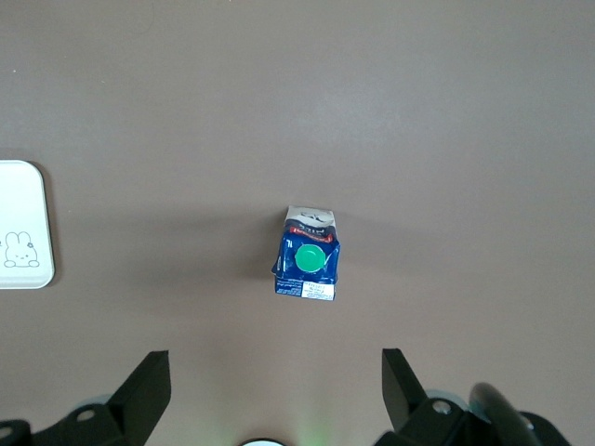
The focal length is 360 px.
direct distance the tray located at (23,223)–the milk located at (308,265) (metres): 0.52
camera depth of the tray located at (23,223) (metres): 0.61
pixel (339,159) minus the milk located at (308,265) depth (metres): 0.18
direct distance pixel (244,256)–pixel (426,228) (metres): 0.32
